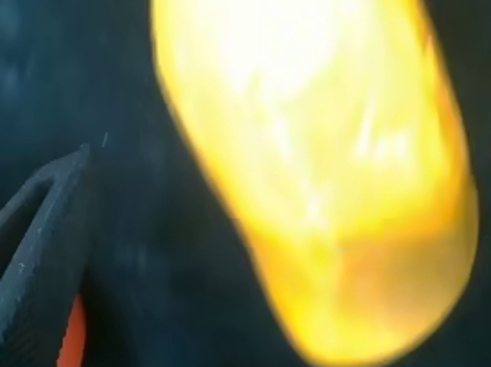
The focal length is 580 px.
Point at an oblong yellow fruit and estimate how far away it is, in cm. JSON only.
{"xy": [312, 108], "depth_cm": 10.9}
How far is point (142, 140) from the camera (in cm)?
16.1
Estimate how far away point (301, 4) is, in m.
0.104
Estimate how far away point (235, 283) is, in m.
0.175
